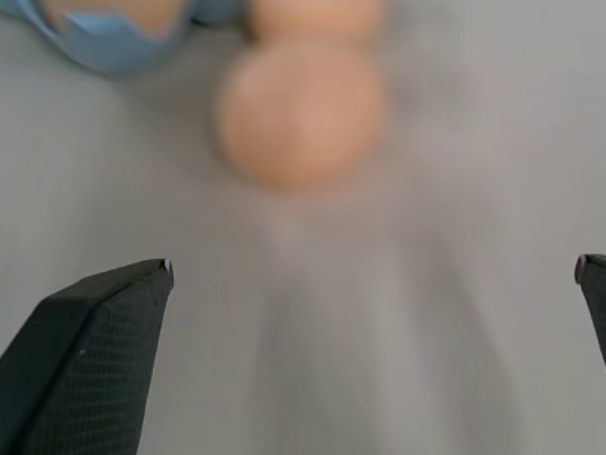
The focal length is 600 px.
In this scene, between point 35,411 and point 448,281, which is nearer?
point 35,411

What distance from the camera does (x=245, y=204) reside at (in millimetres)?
172

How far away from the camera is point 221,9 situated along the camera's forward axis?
207 mm

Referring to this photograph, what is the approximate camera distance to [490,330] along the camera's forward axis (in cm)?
14.8

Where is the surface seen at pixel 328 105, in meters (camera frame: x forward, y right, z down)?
(0.157, 0.007, -0.032)

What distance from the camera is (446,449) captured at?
130 mm

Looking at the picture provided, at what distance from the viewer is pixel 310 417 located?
134mm

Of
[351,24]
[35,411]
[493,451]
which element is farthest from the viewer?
[351,24]

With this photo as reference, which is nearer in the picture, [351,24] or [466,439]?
[466,439]

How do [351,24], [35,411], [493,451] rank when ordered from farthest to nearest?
1. [351,24]
2. [493,451]
3. [35,411]

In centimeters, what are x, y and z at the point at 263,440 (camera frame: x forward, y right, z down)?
(12.9, -0.8, 4.6)

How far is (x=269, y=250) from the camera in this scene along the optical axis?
0.532 feet

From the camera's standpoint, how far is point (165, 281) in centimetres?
10.3

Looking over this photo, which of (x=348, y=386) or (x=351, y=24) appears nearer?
(x=348, y=386)

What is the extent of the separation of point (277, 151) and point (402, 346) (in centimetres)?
5.9

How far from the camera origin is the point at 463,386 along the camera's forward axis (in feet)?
0.455

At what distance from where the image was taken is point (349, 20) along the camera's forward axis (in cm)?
19.1

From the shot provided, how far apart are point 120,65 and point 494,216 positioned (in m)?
0.126

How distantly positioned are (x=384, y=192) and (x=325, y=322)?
0.048 meters

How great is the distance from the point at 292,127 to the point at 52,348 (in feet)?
0.318

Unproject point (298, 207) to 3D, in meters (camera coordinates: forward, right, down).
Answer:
(0.173, -0.001, -0.006)

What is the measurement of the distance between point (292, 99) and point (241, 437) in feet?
0.272

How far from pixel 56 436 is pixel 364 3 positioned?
0.553 feet
